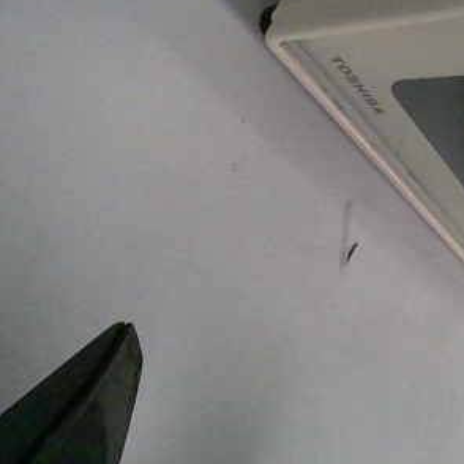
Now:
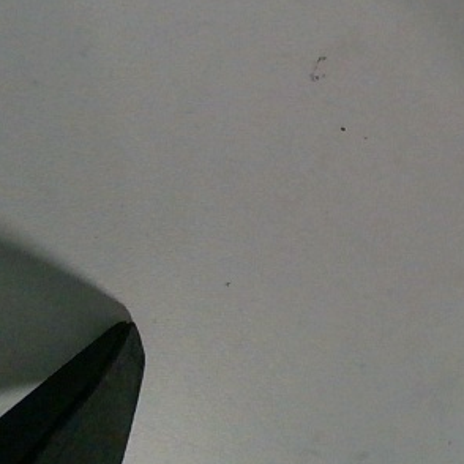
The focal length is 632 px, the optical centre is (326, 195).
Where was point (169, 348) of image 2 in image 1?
[200, 271]
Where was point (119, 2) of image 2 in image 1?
[174, 153]
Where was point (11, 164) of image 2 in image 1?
[150, 205]
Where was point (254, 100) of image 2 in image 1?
[216, 178]
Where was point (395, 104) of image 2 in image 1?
[266, 174]
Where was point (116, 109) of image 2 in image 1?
[176, 185]
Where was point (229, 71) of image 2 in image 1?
[207, 170]
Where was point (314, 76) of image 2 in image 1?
[234, 168]
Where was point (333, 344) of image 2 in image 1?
[261, 275]
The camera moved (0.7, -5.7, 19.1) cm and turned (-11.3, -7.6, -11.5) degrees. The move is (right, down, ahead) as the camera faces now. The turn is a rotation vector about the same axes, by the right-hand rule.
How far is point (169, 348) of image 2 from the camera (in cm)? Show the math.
In image 1: (200, 271)
Lens distortion: small
Corrected for the turn = (200, 271) rotated by (11.3, 7.6, 11.5) degrees = (285, 128)
Parallax in y = 128 − 348 = -220 px
Pixels from centre = 128 − 195 = -67 px
Depth = (focal length × move down − pixels from centre × move ahead) ÷ parallax = (632 × (-5.7) − (-67) × 19.1) ÷ (-220) = (-3602.4 − (-1279.7)) ÷ (-220) = -2322.7 ÷ (-220) = 10.6 cm
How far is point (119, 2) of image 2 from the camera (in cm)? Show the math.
In image 1: (174, 153)
Lens distortion: small
Corrected for the turn = (174, 153) rotated by (11.3, 7.6, 11.5) degrees = (280, 5)
Parallax in x = 280 − 119 = 161 px
Pixels from centre = 280 − 326 = -46 px
Depth = (focal length × move right − pixels from centre × move ahead) ÷ parallax = (632 × 0.7 − (-46) × 19.1) ÷ 161 = (442.4 − (-878.6)) ÷ 161 = 1321 ÷ 161 = 8.2 cm
